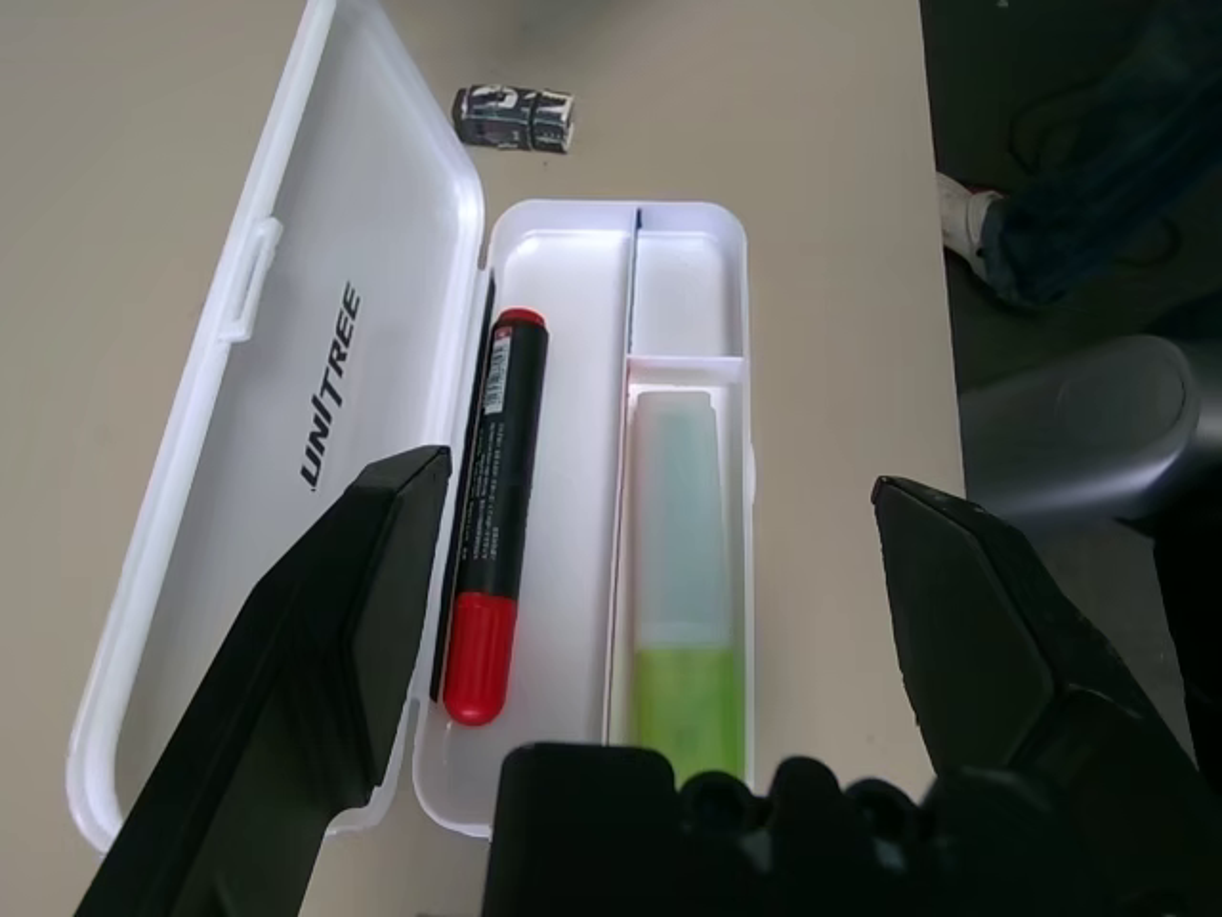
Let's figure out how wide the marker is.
19 mm
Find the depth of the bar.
217 mm
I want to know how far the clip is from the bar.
185 mm
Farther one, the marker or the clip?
The clip
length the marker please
126 mm
